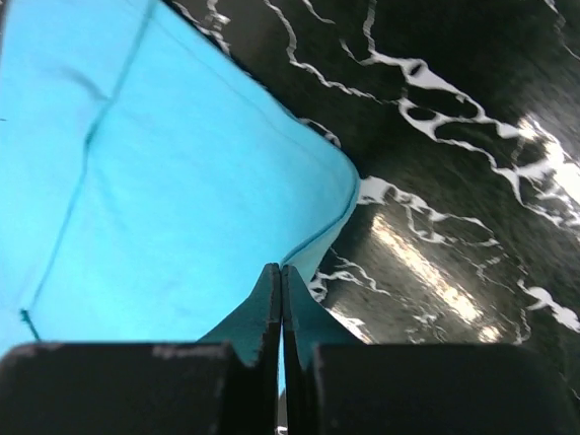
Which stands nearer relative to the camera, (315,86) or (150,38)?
(315,86)

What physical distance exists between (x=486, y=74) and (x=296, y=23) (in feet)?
0.296

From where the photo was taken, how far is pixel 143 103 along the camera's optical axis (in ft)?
0.821

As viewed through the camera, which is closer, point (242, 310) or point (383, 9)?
point (242, 310)

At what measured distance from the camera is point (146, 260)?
31.0 centimetres

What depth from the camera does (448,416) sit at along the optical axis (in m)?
0.030

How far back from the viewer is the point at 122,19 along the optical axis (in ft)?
0.762

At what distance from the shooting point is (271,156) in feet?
0.742

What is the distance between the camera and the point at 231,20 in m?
0.207

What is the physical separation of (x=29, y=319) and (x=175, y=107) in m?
0.353

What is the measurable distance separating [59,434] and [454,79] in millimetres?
185

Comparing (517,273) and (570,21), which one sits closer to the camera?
(570,21)

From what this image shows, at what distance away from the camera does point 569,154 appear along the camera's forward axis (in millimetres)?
165

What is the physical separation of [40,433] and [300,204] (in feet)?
0.665

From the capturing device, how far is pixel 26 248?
0.379 meters

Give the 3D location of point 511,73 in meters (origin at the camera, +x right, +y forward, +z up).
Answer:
(0.091, 0.163, 0.059)

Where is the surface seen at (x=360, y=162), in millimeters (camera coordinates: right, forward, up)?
(36, 206, 28)

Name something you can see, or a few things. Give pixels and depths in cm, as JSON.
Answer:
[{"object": "hem", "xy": [331, 231], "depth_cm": 22.3}]
